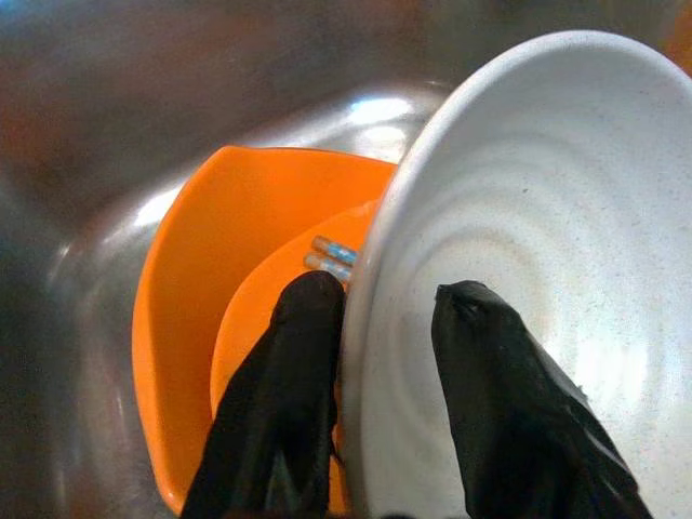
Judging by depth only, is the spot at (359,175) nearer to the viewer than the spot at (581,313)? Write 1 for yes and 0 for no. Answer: 0
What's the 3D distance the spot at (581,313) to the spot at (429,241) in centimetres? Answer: 7.0
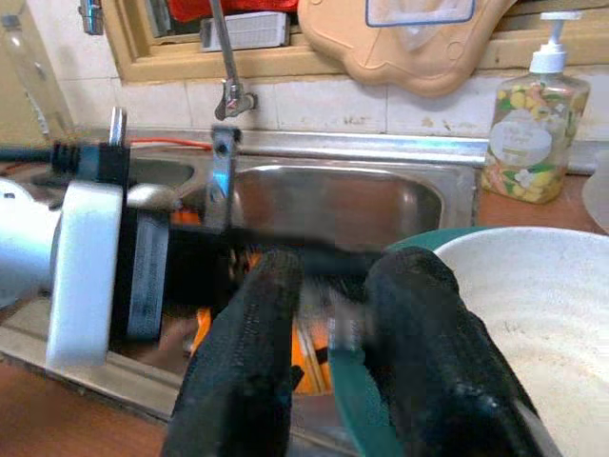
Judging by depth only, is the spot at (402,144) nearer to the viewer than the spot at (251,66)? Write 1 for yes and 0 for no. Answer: 1
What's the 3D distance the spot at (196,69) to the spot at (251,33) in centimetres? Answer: 12.3
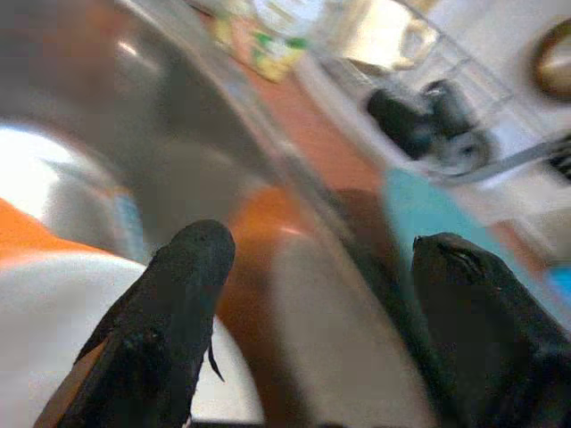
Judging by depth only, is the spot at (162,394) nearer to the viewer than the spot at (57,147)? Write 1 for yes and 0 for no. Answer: 1
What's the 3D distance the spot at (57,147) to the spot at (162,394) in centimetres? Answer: 27.4
